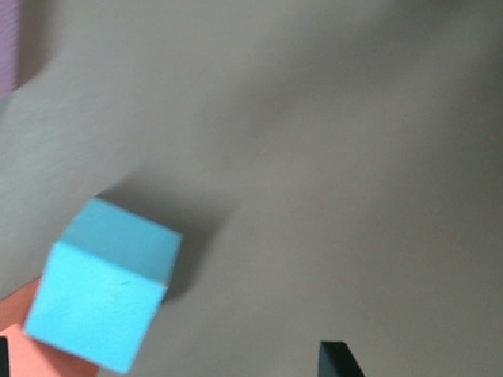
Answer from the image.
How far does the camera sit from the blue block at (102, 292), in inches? I'd estimate 10.4 in.
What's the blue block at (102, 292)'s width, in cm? Roughly 6.0 cm.
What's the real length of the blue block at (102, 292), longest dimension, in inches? Around 3.3 in, longest side.
